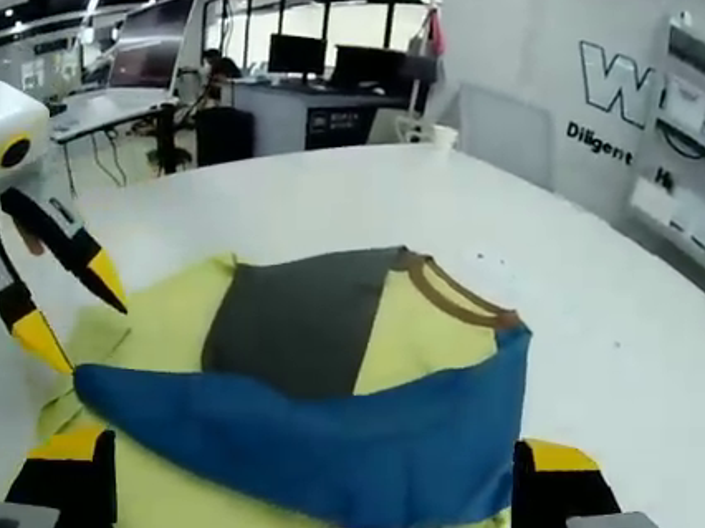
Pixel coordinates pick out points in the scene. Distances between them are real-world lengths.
I'd like to know the distance between the spot at pixel (230,513) and the spot at pixel (469,502). No need to be exact. Answer: about 14 centimeters
How far apart, point to point, are the spot at pixel (527,273) and the spot at pixel (263,235)? No need to be exact. Answer: about 36 centimeters
From where this photo was taken, how far away is the spot at pixel (469,502)? No need to be exact. Answer: about 16 centimeters
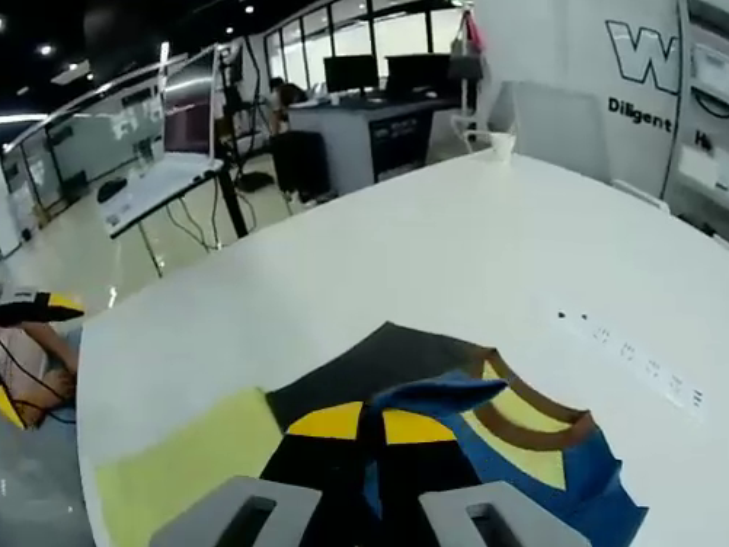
I'd like to know the distance between the spot at pixel (597,234) and the spot at pixel (597,191). No need to be exact. Answer: about 26 centimeters
How far apart, point to point, are the spot at pixel (413,178) and the spot at pixel (348,342)? No need to be exact. Answer: about 49 centimeters
From where this photo was taken, how far away is the spot at pixel (136,141)? No need to be exact. Answer: about 433 centimeters
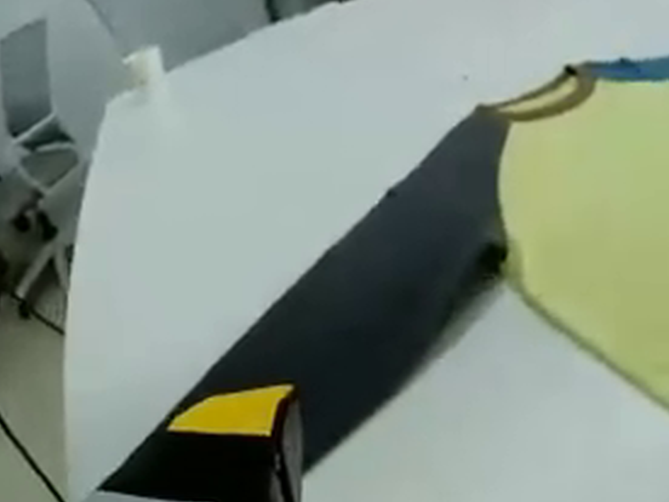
I'd like to know the distance between the spot at pixel (212,15) and the spot at pixel (565,411). No need to be exact. Answer: about 132 centimeters
How far apart, point to point, are the spot at pixel (478,476) and the spot at pixel (207,115)? No need to be exact. Answer: about 60 centimeters
From where this photo was taken, how far away is the spot at pixel (641,474)? No need to be exact. Answer: about 19 centimeters
